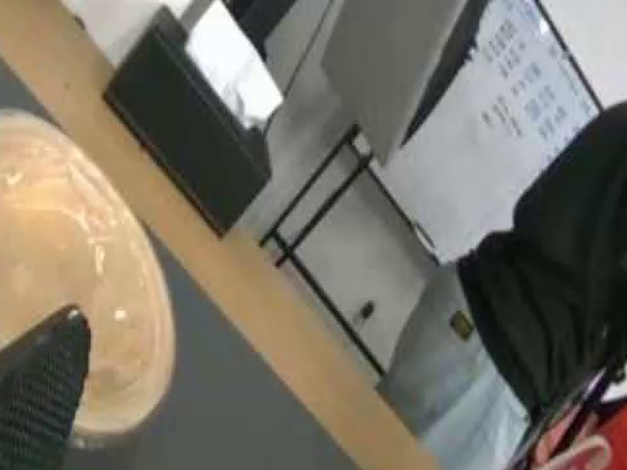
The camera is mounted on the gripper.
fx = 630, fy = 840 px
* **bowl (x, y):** 47,264
